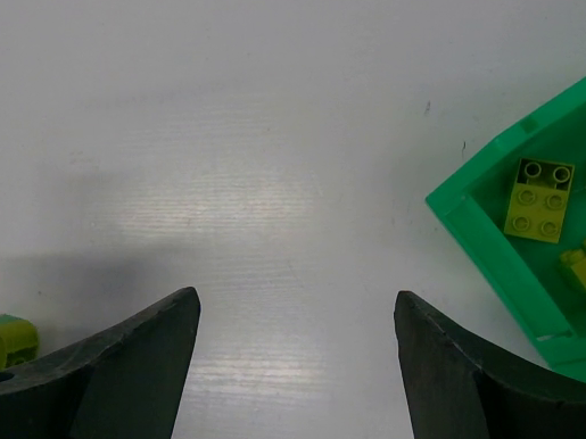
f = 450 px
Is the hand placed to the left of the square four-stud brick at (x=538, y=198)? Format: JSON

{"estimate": true}

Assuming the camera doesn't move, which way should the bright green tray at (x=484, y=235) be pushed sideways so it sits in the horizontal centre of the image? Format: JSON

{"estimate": "left"}

